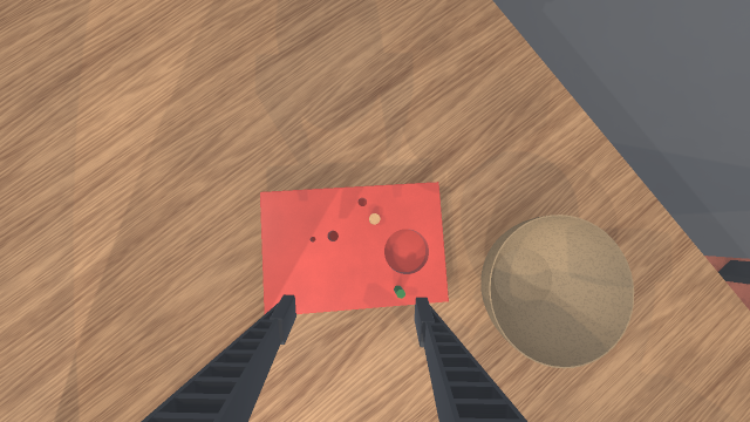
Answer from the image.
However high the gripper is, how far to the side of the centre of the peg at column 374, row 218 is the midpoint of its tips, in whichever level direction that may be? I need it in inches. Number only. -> 2.1
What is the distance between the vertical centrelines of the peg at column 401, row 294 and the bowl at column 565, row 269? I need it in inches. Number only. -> 4.6
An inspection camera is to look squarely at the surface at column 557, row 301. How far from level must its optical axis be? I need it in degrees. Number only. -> 50
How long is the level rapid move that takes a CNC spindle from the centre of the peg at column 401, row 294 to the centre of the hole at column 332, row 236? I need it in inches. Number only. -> 2.7
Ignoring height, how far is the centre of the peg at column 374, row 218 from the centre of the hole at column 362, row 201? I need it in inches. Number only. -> 0.7
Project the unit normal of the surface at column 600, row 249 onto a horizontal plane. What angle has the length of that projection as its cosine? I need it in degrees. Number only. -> 13
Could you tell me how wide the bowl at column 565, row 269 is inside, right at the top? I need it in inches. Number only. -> 4.2
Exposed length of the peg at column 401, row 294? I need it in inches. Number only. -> 0.6
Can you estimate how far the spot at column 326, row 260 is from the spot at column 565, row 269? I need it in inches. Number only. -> 8.2
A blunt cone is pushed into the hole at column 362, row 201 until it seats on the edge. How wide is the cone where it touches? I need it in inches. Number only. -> 0.3
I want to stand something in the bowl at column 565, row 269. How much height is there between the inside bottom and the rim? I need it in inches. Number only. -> 1.9
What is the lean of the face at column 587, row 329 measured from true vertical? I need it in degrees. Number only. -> 22
